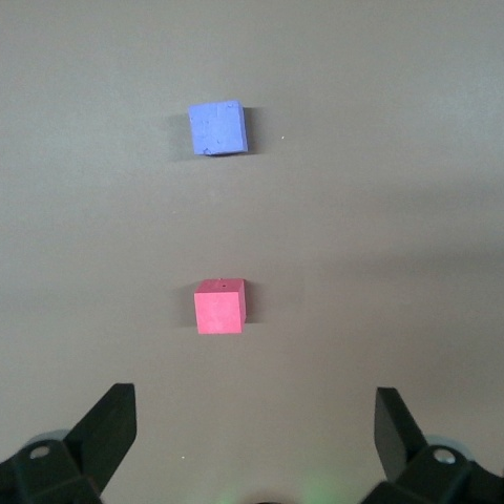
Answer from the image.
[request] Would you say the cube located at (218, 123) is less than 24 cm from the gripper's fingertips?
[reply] No.
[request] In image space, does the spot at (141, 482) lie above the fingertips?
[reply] No.
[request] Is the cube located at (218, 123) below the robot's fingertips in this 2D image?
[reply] No.
